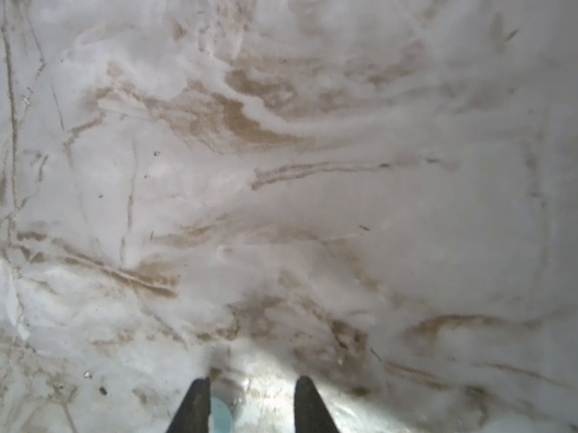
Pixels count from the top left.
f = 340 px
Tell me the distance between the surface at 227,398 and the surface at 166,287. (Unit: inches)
Looks like 1.6 inches.
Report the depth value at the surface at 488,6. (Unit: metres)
It's about 0.091 metres away.
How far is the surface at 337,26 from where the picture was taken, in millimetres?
Roughly 99 millimetres from the viewpoint.
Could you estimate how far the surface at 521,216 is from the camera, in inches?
I'd estimate 3.7 inches.
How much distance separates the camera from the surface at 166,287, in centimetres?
The depth is 12.1 centimetres.
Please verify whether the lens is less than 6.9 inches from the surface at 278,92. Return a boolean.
true
